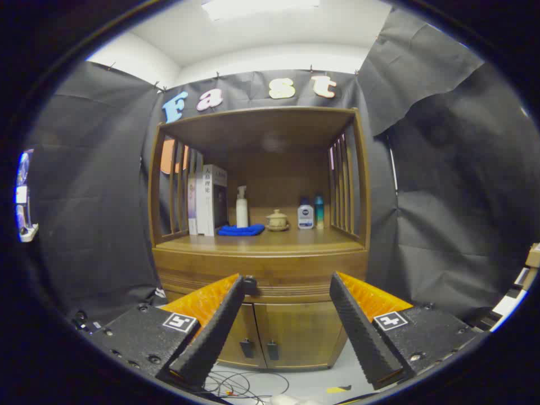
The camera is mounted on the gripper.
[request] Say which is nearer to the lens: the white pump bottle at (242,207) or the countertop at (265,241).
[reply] That would be the countertop.
